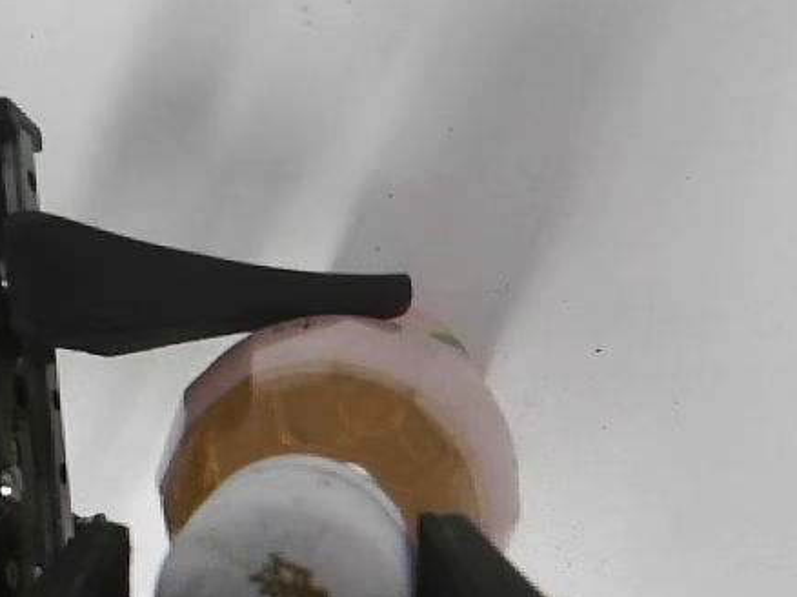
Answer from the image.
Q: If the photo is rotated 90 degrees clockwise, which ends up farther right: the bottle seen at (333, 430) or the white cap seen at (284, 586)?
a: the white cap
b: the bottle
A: b
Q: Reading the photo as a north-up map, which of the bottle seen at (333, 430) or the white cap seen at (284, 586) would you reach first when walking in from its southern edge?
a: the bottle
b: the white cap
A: b
